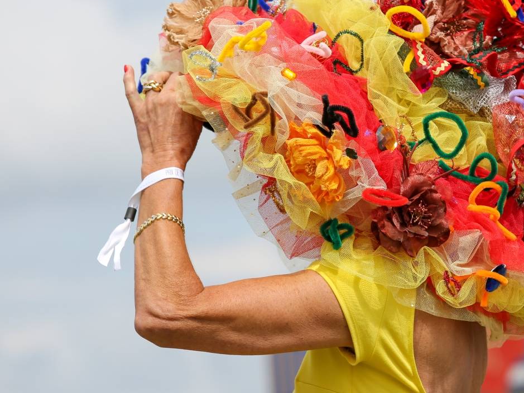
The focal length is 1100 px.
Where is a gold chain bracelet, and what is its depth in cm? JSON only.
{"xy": [156, 219], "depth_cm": 130.6}
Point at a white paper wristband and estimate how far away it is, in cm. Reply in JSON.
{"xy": [130, 217], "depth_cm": 136.3}
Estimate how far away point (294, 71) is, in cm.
132.7
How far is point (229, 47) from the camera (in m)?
1.322
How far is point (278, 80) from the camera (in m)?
1.313
